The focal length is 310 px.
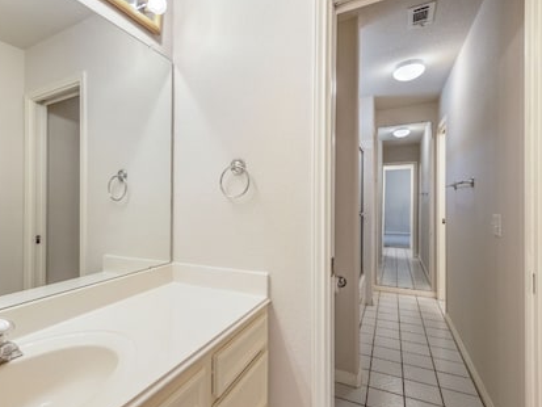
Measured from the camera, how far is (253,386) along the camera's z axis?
1141 mm

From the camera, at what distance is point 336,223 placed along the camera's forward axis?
216cm

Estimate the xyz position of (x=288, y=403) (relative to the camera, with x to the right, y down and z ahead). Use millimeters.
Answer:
(58, 832, 1266)

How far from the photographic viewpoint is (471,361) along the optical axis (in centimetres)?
234

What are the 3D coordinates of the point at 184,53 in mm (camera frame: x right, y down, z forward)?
(-448, -752, 1506)

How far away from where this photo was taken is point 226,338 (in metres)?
0.96

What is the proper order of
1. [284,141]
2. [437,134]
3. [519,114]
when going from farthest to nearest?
[437,134]
[519,114]
[284,141]

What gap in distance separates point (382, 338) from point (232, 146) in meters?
2.34

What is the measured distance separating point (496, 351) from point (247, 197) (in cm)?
165

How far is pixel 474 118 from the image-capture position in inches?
92.3

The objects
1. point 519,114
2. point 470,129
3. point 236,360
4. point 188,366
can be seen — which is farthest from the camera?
point 470,129

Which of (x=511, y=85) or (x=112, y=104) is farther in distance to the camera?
(x=511, y=85)

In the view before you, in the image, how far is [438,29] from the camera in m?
2.50

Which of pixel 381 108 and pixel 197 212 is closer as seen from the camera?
pixel 197 212

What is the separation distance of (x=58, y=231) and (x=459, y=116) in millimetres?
3049

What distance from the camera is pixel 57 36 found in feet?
3.36

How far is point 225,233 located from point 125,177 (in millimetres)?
538

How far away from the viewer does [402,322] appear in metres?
3.21

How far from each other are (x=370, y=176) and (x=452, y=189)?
88cm

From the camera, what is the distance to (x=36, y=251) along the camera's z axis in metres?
0.97

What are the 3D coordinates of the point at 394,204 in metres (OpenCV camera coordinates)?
(3.29, 0.04, 9.00)

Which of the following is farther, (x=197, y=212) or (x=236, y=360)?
(x=197, y=212)

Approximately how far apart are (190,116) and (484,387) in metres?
2.34
